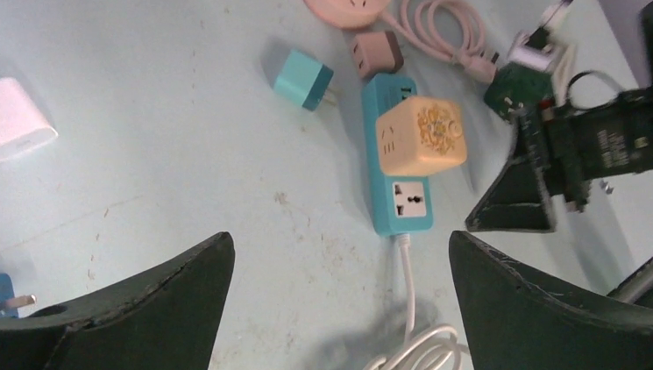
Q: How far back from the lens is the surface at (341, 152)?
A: Depth: 376 mm.
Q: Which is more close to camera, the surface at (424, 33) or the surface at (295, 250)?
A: The closer one is the surface at (295, 250).
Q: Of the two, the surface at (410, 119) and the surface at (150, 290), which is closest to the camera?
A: Closer: the surface at (150, 290)
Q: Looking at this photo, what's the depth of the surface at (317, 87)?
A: Somewhere near 353 mm.
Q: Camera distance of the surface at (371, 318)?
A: Around 349 mm.
